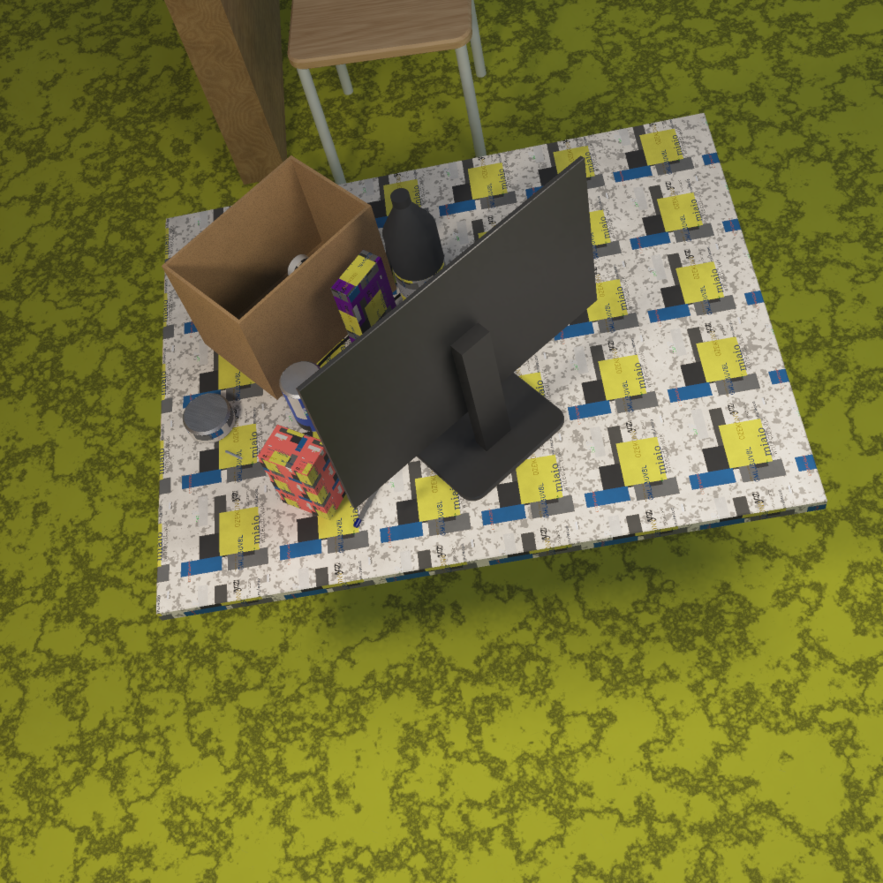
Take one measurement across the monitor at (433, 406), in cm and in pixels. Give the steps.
True span ≈ 52.4 cm
Opposite edges: (341, 482), (594, 275)
Span in pixels = √((594 − 341)² + (482 − 275)²) = 327 px
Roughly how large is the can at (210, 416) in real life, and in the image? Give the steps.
True span ≈ 8.3 cm
Opposite edges: (187, 431), (229, 405)
Span in pixels = √((229 − 187)² + (431 − 405)²) = 49 px
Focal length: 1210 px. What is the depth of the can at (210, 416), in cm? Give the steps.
Distance = focal length × true span ÷ span in pixels = 1210 × 8.3 ÷ 49 = 205.0 cm
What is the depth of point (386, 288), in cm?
202.3
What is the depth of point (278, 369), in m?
2.048
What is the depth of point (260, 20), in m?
3.284
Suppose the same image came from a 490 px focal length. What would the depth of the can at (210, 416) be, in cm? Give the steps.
Distance = focal length × true span ÷ span in pixels = 490 × 8.3 ÷ 49 = 83.0 cm
